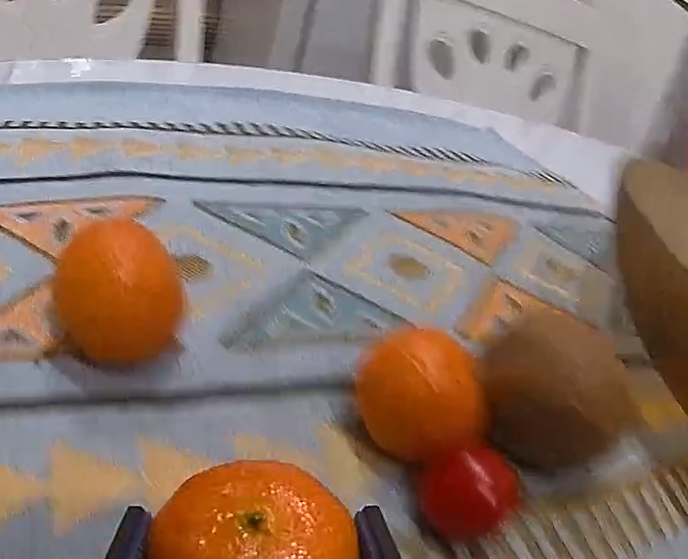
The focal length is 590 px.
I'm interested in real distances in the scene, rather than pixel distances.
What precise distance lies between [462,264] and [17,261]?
0.199m

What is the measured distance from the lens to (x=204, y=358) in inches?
7.40

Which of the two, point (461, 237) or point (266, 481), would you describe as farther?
point (461, 237)

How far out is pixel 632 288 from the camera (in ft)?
0.792

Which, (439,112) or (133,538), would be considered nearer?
(133,538)

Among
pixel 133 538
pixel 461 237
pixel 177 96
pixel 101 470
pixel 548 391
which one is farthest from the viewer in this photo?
pixel 177 96

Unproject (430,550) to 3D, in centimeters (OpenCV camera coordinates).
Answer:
(2.7, 7.6, 15.4)

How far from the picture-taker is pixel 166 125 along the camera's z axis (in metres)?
0.320

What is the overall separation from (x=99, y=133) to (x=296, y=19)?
899 millimetres

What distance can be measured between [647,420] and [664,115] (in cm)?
70.2

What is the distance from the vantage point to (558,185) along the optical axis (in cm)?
43.4

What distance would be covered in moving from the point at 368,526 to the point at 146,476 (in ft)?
0.226

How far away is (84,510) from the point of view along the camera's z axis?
131 millimetres

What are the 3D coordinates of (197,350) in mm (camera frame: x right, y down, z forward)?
(-48, 23, 190)

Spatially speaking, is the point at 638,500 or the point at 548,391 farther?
the point at 638,500

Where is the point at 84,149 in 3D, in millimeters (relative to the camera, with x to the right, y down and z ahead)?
(-125, -68, 268)

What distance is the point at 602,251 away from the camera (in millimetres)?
354

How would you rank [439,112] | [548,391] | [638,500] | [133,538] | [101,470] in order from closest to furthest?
[133,538] < [101,470] < [548,391] < [638,500] < [439,112]

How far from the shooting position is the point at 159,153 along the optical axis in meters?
0.283

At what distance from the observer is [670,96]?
2.442 ft

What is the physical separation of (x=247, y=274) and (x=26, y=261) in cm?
8.7

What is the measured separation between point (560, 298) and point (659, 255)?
7.9 cm

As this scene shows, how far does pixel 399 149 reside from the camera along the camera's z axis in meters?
0.399
